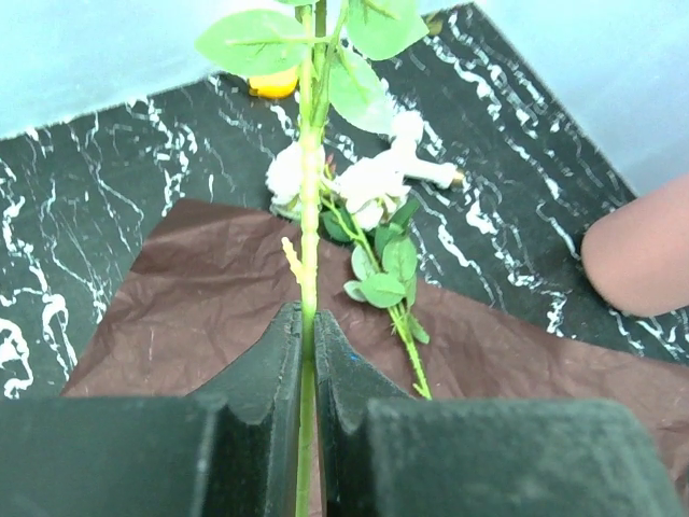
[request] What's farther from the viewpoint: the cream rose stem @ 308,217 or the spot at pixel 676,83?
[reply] The spot at pixel 676,83 is the more distant one.
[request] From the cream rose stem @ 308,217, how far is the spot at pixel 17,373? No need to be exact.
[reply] They're about 340 mm apart.
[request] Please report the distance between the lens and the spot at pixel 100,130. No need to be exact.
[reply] It's roughly 453 mm from the lens.
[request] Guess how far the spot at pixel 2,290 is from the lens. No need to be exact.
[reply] Approximately 371 mm.
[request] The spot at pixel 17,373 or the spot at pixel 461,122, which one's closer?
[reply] The spot at pixel 17,373 is closest.
